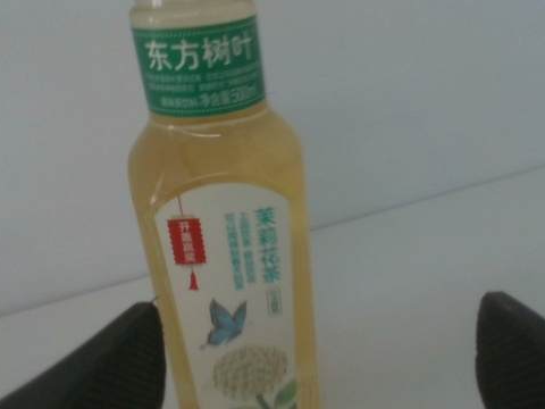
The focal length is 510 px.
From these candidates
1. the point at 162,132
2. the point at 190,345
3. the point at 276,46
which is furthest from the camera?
the point at 276,46

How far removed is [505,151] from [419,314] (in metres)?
0.21

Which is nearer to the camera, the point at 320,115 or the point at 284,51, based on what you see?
the point at 284,51

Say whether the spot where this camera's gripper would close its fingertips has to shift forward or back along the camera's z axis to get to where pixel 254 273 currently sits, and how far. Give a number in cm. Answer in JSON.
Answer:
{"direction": "forward", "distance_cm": 5.4}

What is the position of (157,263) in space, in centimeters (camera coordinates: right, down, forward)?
(-3.8, 1.9, 17.3)

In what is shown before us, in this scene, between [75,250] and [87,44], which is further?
[75,250]

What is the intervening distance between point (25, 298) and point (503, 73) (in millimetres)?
379

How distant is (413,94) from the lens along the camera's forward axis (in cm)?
37.4

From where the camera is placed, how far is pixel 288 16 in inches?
12.53

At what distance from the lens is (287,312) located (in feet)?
0.62

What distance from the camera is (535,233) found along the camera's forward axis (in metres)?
0.35

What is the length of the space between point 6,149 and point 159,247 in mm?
181

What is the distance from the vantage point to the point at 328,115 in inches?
14.06

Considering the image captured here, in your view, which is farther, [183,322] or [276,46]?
[276,46]

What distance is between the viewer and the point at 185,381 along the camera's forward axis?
0.657 feet

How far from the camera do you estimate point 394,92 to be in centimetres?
36.7

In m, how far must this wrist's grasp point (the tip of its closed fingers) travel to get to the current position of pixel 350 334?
0.17

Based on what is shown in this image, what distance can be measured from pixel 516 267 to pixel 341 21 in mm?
194

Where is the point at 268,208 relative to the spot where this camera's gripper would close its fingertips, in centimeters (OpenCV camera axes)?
(-1.2, -3.0, 4.3)

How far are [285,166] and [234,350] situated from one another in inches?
2.77

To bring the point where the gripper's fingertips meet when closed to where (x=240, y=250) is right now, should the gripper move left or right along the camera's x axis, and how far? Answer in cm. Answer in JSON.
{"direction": "left", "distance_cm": 2.1}

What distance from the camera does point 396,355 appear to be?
0.27m

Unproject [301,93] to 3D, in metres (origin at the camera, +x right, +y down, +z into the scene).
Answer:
(0.019, -0.074, 0.343)

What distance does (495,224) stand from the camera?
1.210ft

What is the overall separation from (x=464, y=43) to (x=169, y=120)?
0.28m

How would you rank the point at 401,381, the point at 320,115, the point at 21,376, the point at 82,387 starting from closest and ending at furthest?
the point at 82,387 → the point at 401,381 → the point at 21,376 → the point at 320,115

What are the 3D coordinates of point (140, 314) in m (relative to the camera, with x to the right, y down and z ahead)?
(-0.028, 0.023, 0.111)
